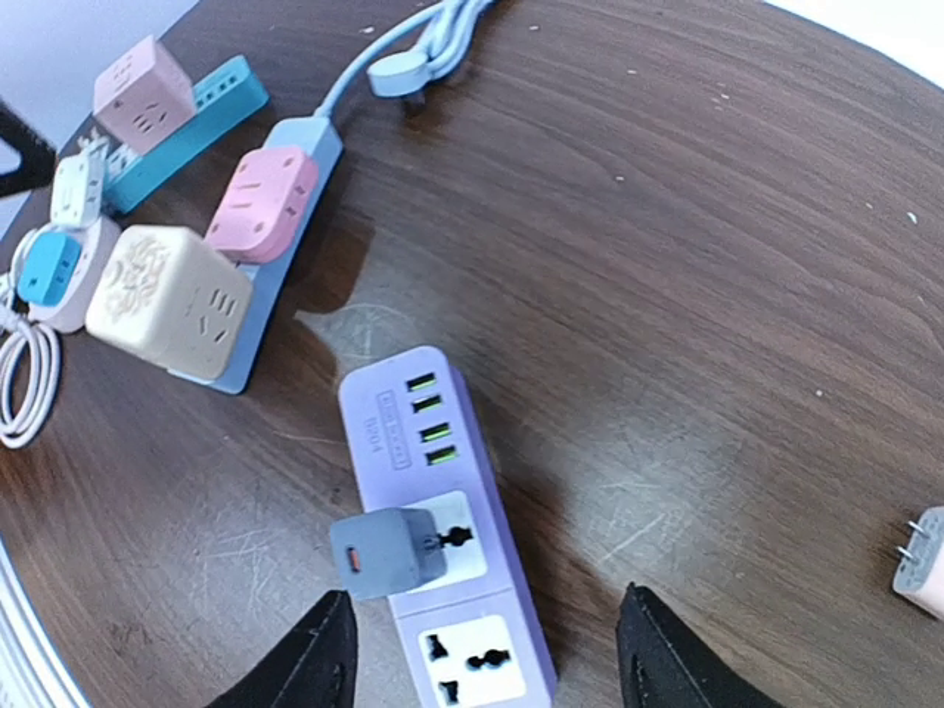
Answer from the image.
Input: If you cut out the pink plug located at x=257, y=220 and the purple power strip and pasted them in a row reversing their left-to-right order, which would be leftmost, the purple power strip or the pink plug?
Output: The purple power strip
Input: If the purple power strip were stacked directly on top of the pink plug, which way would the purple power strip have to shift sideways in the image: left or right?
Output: Left
